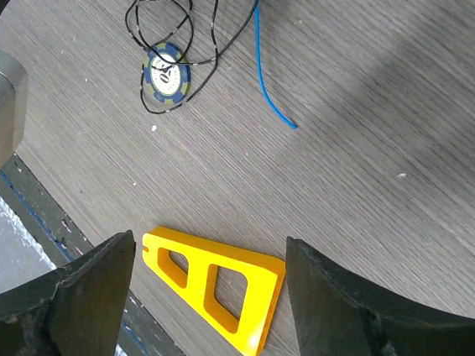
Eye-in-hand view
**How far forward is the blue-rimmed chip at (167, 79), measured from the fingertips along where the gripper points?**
0.139 meters

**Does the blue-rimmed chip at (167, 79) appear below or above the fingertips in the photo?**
Above

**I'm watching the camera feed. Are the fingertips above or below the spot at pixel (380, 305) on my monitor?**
Above

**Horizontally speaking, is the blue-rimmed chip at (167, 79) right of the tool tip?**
Nope

